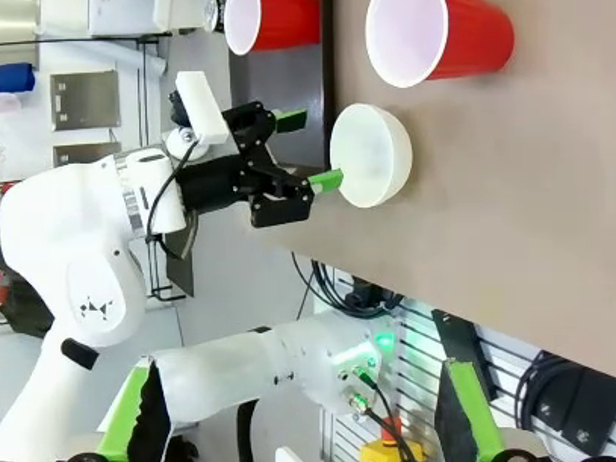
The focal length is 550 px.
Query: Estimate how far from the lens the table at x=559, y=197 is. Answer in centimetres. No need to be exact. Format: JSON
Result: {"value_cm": 43}
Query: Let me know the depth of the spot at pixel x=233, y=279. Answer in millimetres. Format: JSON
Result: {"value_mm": 3108}
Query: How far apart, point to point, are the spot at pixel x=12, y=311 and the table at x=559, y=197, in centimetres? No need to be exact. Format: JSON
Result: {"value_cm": 389}
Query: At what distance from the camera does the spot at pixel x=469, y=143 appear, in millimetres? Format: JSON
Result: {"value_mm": 513}
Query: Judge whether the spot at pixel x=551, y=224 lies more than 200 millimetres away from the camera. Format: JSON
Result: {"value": true}
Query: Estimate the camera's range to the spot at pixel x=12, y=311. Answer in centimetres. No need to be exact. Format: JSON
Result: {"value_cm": 350}
